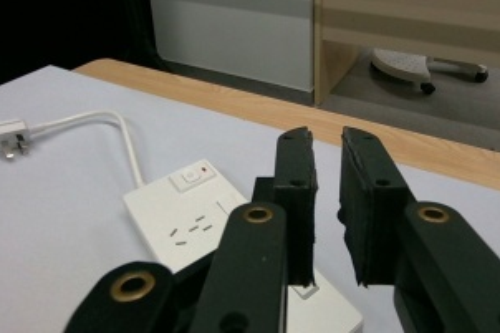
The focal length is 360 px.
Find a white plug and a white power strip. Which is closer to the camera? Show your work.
White plug: at (9, 133), depth: about 39.8 cm
White power strip: at (181, 206), depth: about 30.8 cm
Compare the depths: 30.8 < 39.8
Answer: white power strip
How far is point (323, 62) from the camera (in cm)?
161.3
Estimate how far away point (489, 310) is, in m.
0.047
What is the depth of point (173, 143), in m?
0.426
